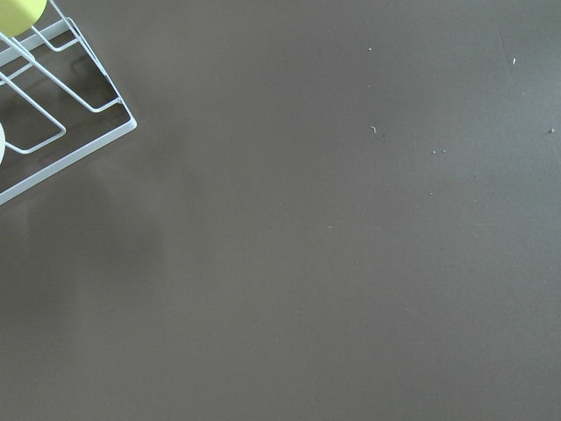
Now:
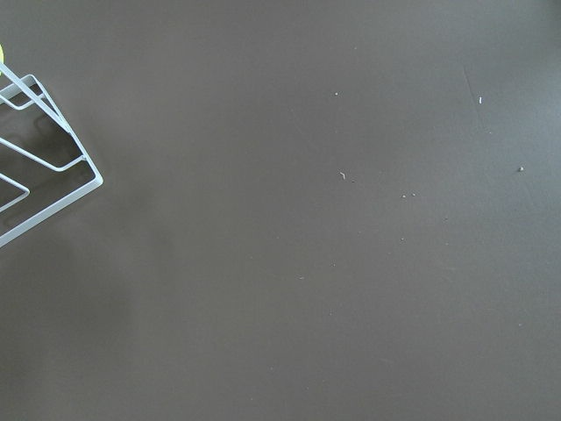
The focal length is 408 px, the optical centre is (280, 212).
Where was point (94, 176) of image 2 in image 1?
[128, 119]
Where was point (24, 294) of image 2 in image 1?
[58, 229]
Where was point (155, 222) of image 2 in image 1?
[187, 166]
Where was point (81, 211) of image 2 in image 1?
[115, 153]
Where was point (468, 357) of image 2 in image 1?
[491, 311]
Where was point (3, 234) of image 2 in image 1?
[37, 171]
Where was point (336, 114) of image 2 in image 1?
[369, 69]
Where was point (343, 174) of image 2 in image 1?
[374, 128]
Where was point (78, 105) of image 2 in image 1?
[114, 50]
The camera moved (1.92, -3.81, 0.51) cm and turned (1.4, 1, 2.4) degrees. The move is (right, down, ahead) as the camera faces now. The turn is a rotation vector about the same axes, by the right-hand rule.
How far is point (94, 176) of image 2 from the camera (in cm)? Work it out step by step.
Same point in image 1: (128, 119)
Lens distortion: small
Without the rotation = (128, 119) rotated by (-1.4, -1, -2.4) degrees = (117, 135)
Shift in y = 135 - 176 = -41 px
Pixels from centre = 135 - 212 = -77 px
Depth = (focal length × move down - pixels from centre × move ahead) / shift = (408 × (-3.81) - (-77) × 0.51) / (-41) = (-1554.48 - (-39.27)) / (-41) = -1515.21 / (-41) = 37.0 cm
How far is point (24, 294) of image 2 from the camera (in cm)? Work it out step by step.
Same point in image 1: (58, 229)
Lens distortion: small
Without the rotation = (58, 229) rotated by (-1.4, -1, -2.4) degrees = (49, 249)
Shift in y = 249 - 294 = -45 px
Pixels from centre = 249 - 212 = 37 px
Depth = (focal length × move down - pixels from centre × move ahead) / shift = (408 × (-3.81) - 37 × 0.51) / (-45) = (-1554.48 - 18.87) / (-45) = -1573.35 / (-45) = 35.0 cm
